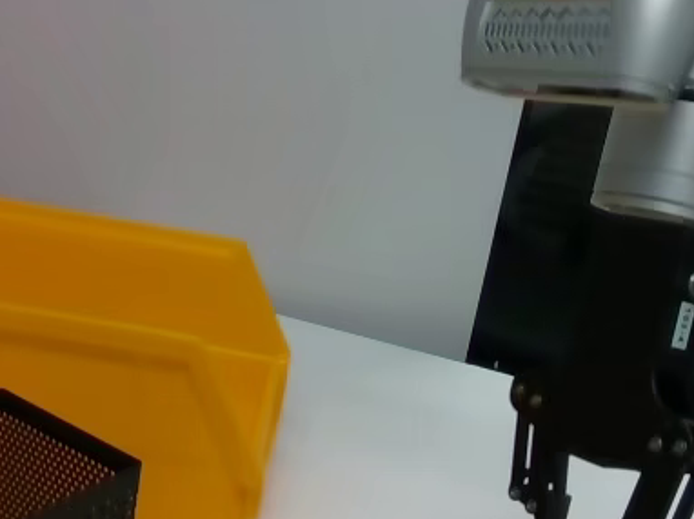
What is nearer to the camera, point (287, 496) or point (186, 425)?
point (186, 425)

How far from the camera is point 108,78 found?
809mm

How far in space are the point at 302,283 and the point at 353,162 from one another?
10.5 centimetres

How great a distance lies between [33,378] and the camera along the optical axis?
1.545 ft

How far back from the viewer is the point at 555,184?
2103 millimetres

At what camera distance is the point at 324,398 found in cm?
70.4

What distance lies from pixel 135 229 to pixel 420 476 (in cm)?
21.1

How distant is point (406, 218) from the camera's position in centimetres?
82.0

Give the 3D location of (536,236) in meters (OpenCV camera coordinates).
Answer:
(0.367, -0.044, 2.123)

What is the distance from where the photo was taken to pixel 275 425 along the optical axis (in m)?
0.59

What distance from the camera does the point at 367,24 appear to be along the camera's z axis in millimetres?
778

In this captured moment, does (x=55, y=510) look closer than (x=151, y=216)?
Yes

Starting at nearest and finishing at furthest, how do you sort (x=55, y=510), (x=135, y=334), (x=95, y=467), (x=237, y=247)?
(x=55, y=510) < (x=95, y=467) < (x=135, y=334) < (x=237, y=247)

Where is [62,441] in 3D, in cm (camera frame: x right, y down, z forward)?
(-10.0, 6.4, 39.7)

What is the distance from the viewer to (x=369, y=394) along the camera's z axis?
0.72m

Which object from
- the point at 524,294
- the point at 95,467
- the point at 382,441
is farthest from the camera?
the point at 524,294

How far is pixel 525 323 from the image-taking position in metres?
1.85

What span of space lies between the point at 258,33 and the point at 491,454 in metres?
0.34

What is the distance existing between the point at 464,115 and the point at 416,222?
0.09 m

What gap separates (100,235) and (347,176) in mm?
273

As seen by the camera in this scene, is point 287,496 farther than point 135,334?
Yes

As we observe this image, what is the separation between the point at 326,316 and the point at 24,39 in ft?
0.99

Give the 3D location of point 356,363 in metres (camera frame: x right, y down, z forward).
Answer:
(0.007, 0.072, 0.761)
